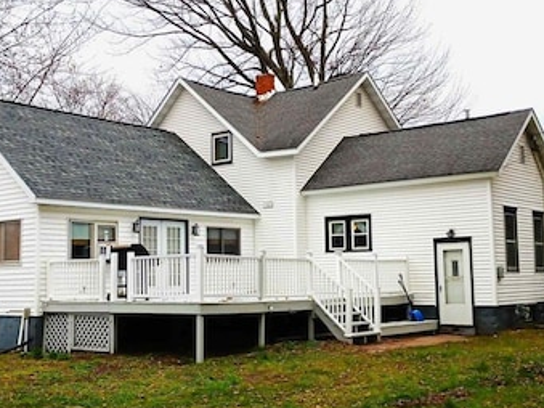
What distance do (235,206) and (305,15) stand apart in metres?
16.0

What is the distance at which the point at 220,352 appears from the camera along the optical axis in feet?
54.5

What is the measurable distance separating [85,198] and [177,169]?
478 cm

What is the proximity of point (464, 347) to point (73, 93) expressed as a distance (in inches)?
978

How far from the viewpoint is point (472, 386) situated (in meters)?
11.2

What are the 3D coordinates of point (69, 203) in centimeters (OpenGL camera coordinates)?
(-431, 2, -1734)

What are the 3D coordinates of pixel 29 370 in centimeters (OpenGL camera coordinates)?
(-418, -287, -1399)

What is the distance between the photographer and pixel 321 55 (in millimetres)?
35686

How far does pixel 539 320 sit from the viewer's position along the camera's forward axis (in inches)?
852

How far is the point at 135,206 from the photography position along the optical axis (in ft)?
61.2

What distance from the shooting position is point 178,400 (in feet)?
34.4

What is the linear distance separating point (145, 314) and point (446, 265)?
8.01 m

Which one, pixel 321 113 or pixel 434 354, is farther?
pixel 321 113

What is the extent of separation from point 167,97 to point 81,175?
6814 millimetres

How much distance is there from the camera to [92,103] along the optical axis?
3849 centimetres

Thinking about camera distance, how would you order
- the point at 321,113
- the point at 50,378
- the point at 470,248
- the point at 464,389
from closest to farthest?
the point at 464,389
the point at 50,378
the point at 470,248
the point at 321,113

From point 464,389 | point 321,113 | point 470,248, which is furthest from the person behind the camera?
point 321,113

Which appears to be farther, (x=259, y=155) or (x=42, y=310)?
(x=259, y=155)

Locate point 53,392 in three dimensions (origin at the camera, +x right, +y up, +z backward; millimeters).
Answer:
(-3028, -2619, -11293)

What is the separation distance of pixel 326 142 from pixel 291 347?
8688 millimetres

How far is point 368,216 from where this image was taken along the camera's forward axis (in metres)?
21.5

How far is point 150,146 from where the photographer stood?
22.8m

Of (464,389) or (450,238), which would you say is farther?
(450,238)
